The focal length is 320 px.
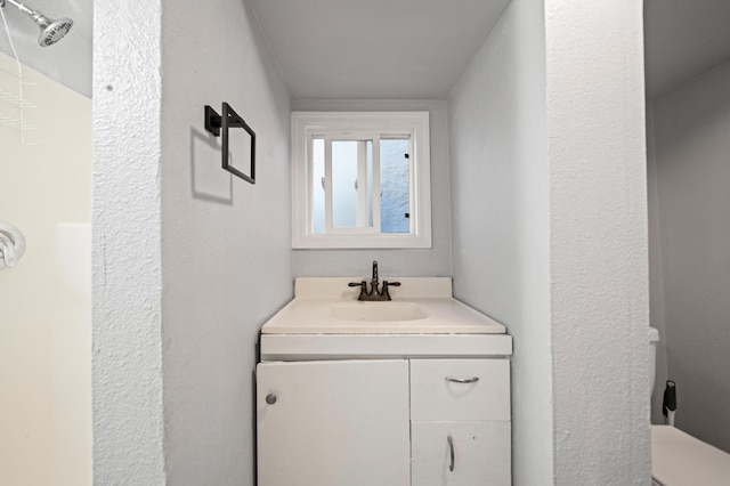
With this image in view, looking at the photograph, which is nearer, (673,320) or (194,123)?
(194,123)

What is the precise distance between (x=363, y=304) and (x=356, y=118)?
1038 millimetres

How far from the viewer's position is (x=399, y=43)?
4.30 feet

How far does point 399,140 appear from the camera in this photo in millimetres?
2010

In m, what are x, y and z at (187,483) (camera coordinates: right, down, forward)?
(-0.36, 0.49, 0.66)

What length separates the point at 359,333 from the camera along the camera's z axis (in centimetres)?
112

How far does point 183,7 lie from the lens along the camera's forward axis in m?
0.66

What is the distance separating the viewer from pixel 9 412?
46.3 inches

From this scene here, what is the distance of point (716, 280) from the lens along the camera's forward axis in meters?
1.60

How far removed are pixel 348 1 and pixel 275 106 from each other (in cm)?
54

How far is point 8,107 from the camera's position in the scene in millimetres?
1146

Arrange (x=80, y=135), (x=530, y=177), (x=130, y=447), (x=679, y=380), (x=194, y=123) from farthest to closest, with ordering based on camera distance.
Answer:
(x=679, y=380) → (x=80, y=135) → (x=530, y=177) → (x=194, y=123) → (x=130, y=447)

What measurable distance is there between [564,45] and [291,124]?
1366 millimetres

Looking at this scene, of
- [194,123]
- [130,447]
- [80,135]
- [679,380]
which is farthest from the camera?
[679,380]

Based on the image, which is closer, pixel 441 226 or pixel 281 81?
pixel 281 81

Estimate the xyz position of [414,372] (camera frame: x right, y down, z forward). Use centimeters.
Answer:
(17, 44, 110)

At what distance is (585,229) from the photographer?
31.7 inches

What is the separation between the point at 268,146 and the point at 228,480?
44.3 inches

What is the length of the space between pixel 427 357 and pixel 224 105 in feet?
3.15

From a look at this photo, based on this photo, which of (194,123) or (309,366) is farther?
(309,366)

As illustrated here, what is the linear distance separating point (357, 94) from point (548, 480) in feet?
5.87

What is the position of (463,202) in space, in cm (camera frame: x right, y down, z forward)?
(49, -20, 159)

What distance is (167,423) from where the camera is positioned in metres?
0.60
